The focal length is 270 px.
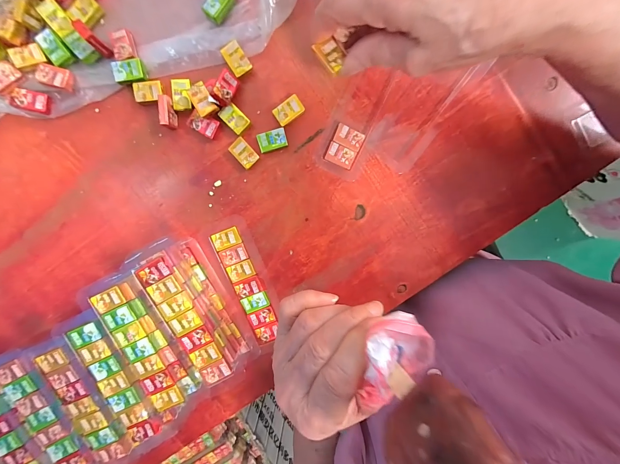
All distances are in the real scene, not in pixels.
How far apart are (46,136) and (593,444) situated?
1.542 feet

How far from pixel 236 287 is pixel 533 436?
0.24 metres

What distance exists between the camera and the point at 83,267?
0.27 m

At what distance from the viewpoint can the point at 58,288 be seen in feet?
0.90

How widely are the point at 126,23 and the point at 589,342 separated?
44.1 centimetres

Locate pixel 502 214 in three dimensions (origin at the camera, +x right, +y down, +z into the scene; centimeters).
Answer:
(18.6, -1.7, 25.6)

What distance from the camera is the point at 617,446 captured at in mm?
140

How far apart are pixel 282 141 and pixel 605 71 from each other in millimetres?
210

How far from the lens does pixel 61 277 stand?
272 mm

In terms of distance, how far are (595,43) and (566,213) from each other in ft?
3.59

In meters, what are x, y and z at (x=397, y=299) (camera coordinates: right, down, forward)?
(0.089, 0.068, 0.267)

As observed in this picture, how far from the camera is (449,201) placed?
0.25 m

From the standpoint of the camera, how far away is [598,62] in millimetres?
143

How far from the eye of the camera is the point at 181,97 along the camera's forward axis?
0.24 metres

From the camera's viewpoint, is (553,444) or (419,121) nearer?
(553,444)

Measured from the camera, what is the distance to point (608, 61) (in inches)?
5.56

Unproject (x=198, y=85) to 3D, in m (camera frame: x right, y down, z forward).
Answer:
(-0.095, -0.125, 0.226)

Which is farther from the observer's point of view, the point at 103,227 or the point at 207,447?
the point at 207,447

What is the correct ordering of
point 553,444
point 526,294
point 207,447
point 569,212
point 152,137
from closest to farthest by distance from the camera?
1. point 553,444
2. point 526,294
3. point 152,137
4. point 207,447
5. point 569,212

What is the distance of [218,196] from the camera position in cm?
25.6

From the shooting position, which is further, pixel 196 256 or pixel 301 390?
pixel 196 256

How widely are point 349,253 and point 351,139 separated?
10.8 centimetres

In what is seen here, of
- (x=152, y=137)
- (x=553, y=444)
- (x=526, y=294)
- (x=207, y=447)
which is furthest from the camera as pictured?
(x=207, y=447)
